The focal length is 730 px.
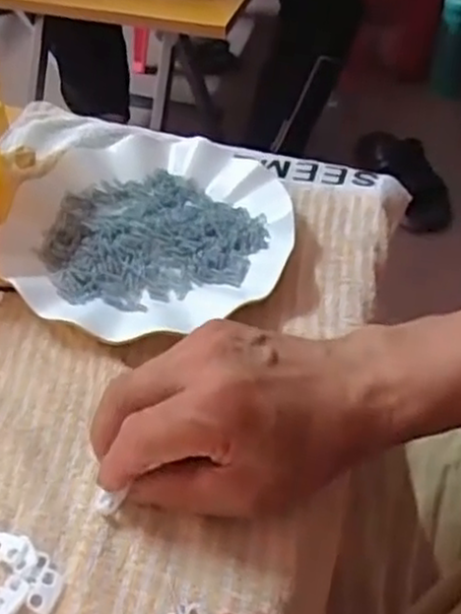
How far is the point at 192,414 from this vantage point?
1.002 feet

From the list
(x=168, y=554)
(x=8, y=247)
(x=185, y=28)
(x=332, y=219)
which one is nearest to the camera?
(x=168, y=554)

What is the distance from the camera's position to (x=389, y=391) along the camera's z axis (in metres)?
0.354

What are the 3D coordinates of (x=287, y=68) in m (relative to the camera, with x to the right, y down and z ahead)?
(0.120, -0.504, 1.522)

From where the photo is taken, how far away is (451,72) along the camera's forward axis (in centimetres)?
138.3

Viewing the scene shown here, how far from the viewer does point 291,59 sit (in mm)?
1506

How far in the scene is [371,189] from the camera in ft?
1.716

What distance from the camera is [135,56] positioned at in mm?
1579

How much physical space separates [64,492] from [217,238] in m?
0.185

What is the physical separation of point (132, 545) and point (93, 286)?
0.157 metres

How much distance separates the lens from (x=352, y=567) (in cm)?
47.1

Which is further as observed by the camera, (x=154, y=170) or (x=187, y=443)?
(x=154, y=170)

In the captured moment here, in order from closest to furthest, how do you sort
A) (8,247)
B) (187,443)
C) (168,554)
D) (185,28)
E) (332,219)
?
1. (187,443)
2. (168,554)
3. (8,247)
4. (332,219)
5. (185,28)

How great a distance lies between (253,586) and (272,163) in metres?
0.306

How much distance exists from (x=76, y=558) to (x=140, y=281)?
0.170 metres

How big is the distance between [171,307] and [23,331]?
0.090 metres

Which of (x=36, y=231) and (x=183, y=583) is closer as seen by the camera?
(x=183, y=583)

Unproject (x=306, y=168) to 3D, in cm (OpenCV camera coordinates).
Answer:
(5.5, -10.3, 53.8)

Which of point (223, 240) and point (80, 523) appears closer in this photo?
point (80, 523)

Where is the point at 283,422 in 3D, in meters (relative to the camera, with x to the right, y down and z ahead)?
(0.021, 0.048, 0.322)

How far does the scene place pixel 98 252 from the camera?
0.459 meters

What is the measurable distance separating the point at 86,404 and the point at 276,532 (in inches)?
4.71

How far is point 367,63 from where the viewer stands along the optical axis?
1.530 meters
